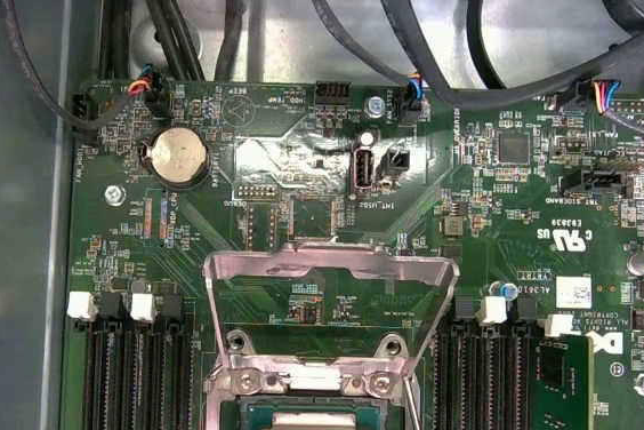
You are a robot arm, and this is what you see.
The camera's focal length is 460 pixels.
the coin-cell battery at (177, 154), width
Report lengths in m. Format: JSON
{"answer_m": 0.022}

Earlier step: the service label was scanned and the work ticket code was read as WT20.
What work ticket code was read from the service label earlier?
The work ticket code read earlier was WT20.

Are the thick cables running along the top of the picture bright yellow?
No, they are black or dark grey.

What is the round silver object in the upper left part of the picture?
A coin cell battery

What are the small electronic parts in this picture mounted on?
A green circuit board

